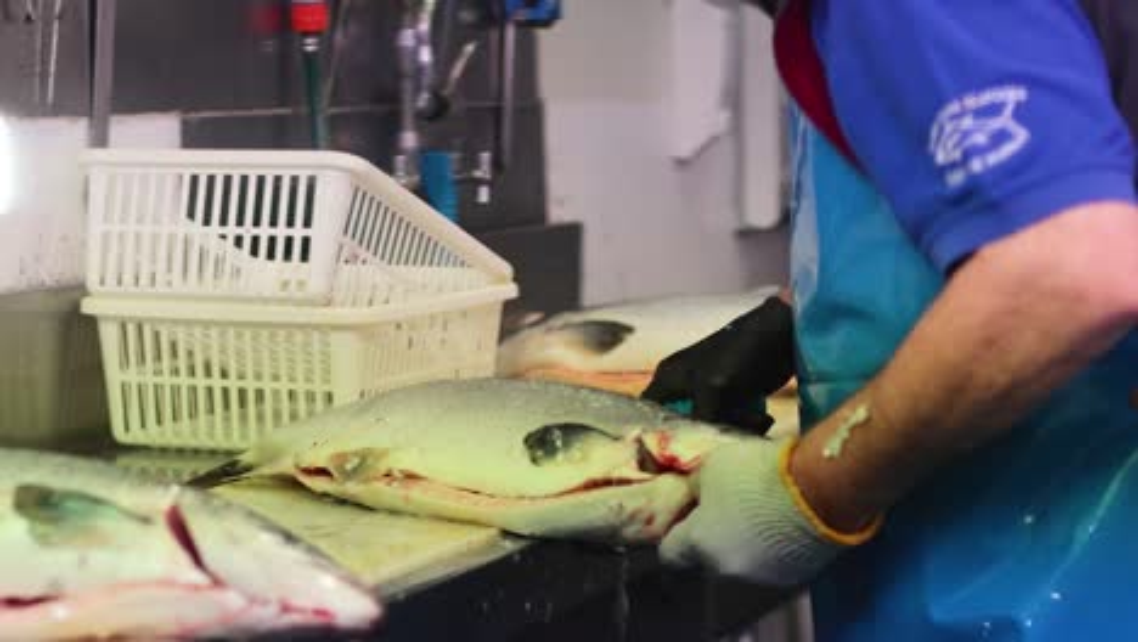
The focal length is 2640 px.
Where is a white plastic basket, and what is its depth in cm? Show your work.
Location: (278, 358)
Edges: (108, 383), (497, 334)
Apparent size = √((497 - 108)² + (383 - 334)²) = 392 px
Physical size ≈ 51.0 cm
Depth = focal length · physical size / apparent size = 2640 · 51.0 / 392 = 343.5 cm
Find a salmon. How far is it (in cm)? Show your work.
Location: (497, 458)
Edges: (200, 477), (740, 438)
Apparent size = √((740 - 200)² + (477 - 438)²) = 541 px
Physical size ≈ 62.0 cm
Depth = focal length · physical size / apparent size = 2640 · 62.0 / 541 = 302.6 cm
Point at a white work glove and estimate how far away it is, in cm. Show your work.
Location: (755, 519)
Edges: (701, 502), (869, 538)
Apparent size = √((869 - 701)² + (538 - 502)²) = 172 px
Physical size ≈ 17.6 cm
Depth = focal length · physical size / apparent size = 2640 · 17.6 / 172 = 270.1 cm
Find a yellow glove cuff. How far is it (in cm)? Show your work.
Location: (810, 511)
Edges: (779, 465), (862, 543)
Apparent size = √((862 - 779)² + (543 - 465)²) = 114 px
Physical size ≈ 11.3 cm
Depth = focal length · physical size / apparent size = 2640 · 11.3 / 114 = 261.7 cm
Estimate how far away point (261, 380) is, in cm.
341.4
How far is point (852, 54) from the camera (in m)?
2.513
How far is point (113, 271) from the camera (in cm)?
343.3
